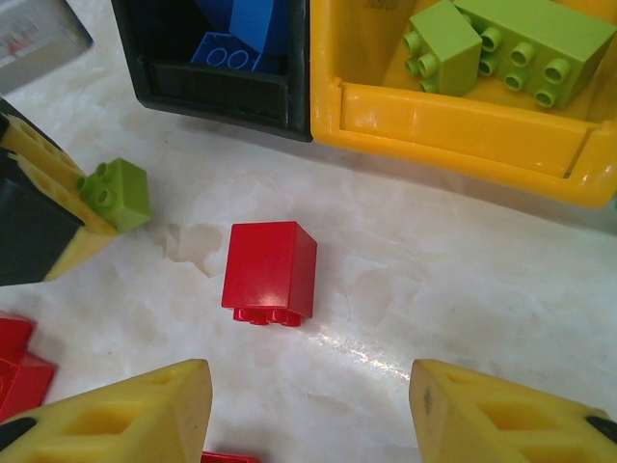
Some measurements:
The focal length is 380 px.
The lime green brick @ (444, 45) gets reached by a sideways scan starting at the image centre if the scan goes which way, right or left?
right

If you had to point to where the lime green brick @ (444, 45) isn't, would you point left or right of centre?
left

